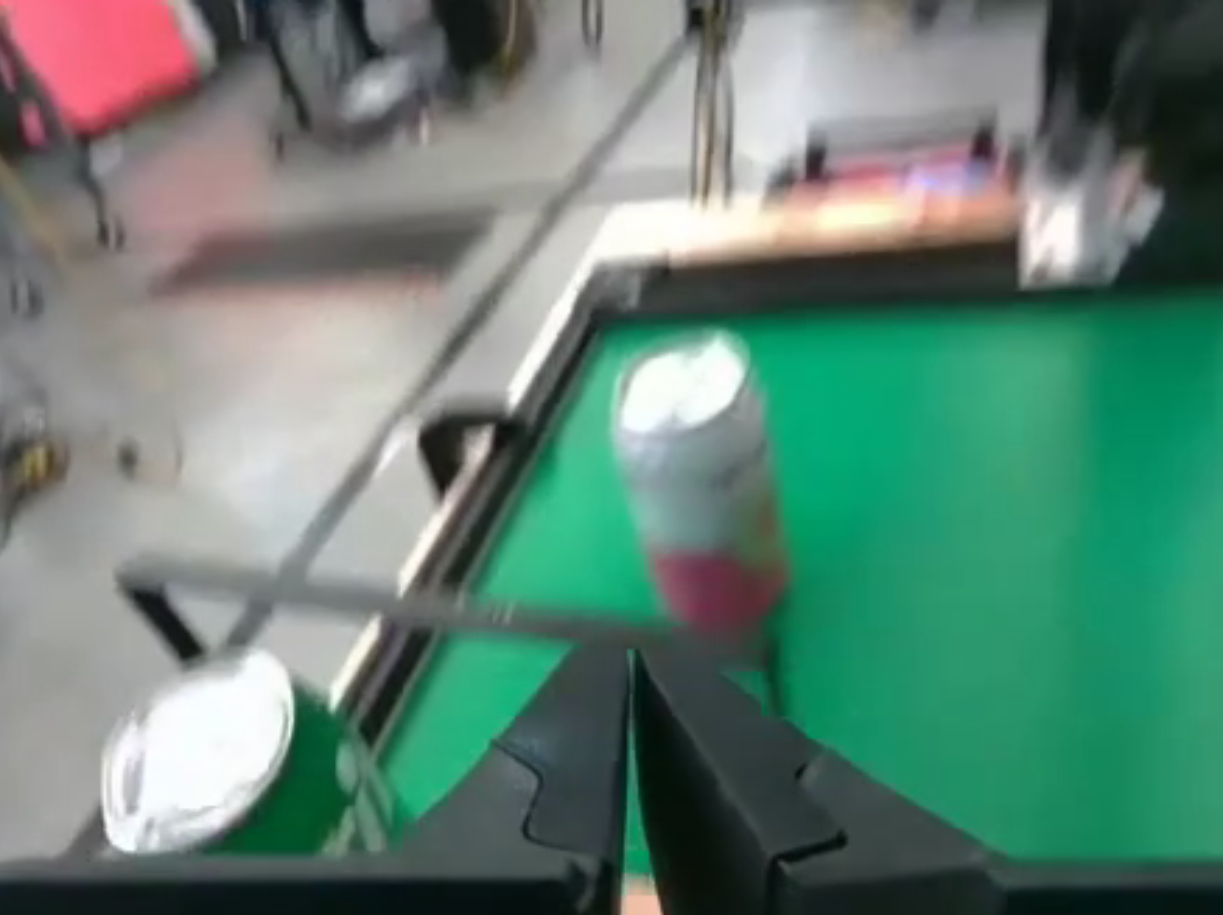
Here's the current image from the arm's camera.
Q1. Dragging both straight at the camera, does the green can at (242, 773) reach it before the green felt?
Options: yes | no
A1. yes

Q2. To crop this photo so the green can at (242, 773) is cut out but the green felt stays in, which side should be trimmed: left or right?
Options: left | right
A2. left

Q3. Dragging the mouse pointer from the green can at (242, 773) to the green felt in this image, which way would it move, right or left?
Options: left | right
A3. right

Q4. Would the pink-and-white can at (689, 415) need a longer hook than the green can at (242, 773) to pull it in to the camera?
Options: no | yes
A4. yes

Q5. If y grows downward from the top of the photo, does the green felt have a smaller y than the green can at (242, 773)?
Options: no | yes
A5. yes

